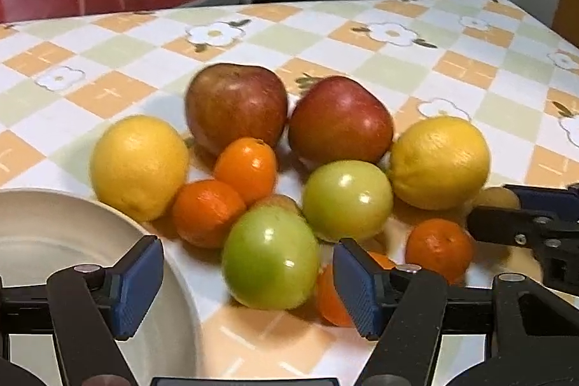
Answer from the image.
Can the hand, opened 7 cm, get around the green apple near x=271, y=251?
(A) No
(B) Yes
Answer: (B)
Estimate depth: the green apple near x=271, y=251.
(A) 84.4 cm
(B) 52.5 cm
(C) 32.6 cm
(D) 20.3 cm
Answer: (D)
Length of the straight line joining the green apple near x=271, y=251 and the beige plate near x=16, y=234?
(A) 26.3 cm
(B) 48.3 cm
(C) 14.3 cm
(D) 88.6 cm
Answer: (C)
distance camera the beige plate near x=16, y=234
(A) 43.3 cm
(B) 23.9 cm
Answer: (B)
